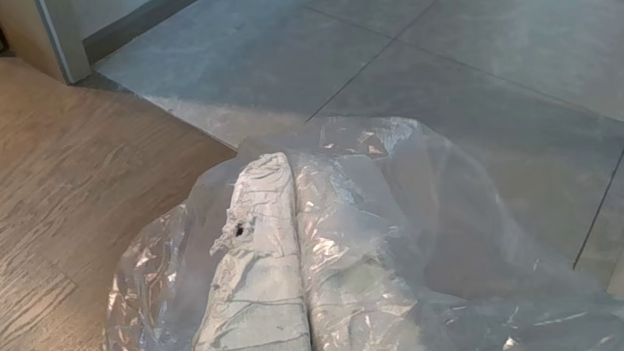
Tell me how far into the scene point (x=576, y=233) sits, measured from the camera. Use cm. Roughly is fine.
Looks like 101 centimetres.

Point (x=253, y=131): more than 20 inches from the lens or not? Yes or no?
yes

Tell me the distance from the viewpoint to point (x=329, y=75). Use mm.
I'd estimate 1301 millimetres.

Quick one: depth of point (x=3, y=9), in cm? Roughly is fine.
Estimated at 116 centimetres.

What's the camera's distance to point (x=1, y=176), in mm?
Roughly 976 millimetres from the viewpoint.

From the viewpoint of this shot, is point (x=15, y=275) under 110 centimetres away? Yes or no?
yes

